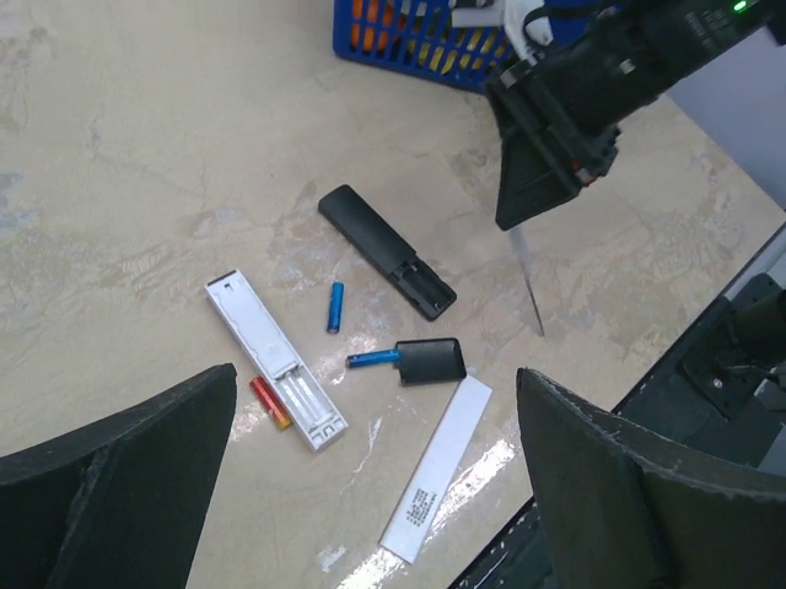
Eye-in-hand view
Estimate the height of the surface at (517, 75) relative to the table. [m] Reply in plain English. Its height is 0.189m.
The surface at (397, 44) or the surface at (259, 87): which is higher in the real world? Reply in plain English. It's the surface at (397, 44).
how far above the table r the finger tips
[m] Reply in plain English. The tips are 0.231m up.
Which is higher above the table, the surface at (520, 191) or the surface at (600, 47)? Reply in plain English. It's the surface at (600, 47).
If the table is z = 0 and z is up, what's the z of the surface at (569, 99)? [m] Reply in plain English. Its height is 0.191m.
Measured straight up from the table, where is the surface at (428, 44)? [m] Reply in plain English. Its height is 0.046m.
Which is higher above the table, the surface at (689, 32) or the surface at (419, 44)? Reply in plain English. It's the surface at (689, 32).
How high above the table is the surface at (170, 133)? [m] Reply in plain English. Its height is 0.000m.
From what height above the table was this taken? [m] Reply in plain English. The camera is at 0.373m.
